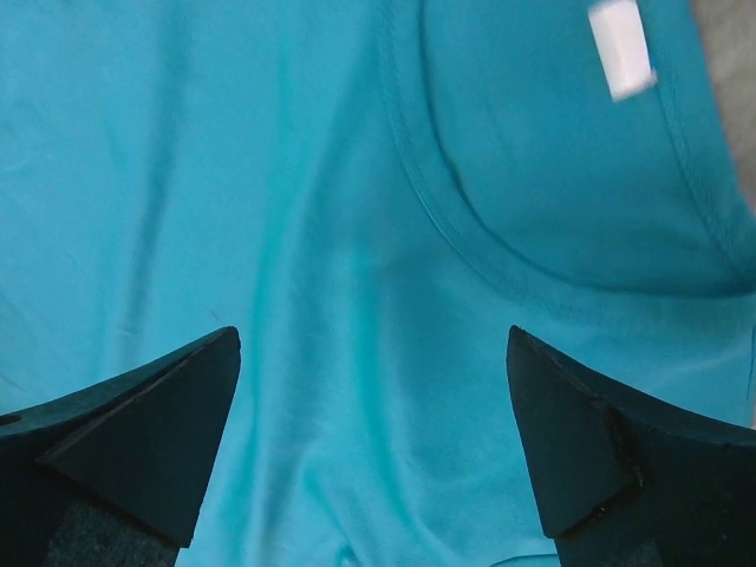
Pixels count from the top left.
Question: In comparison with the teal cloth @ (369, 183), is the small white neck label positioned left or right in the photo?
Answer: right

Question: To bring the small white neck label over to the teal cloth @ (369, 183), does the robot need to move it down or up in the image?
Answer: down

